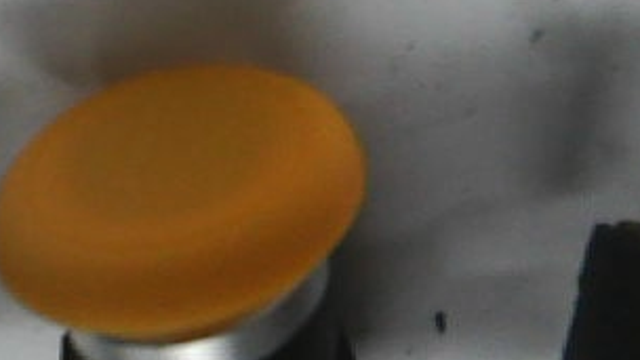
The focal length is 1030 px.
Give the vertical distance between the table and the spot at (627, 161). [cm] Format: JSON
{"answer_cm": 0.0}
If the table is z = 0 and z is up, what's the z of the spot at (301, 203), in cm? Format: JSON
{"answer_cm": 2.2}
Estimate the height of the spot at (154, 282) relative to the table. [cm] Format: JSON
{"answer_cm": 2.8}
